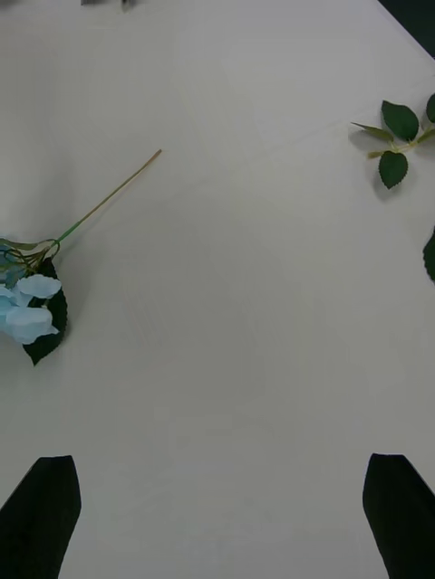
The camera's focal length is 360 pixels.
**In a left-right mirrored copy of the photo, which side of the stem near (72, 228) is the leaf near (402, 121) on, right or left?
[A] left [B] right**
[A] left

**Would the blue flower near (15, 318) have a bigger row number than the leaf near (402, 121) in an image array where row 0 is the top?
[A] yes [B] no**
[A] yes

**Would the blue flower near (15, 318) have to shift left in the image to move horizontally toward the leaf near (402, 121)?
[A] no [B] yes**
[A] no

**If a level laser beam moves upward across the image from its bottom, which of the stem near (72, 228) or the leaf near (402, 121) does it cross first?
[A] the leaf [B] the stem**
[B] the stem

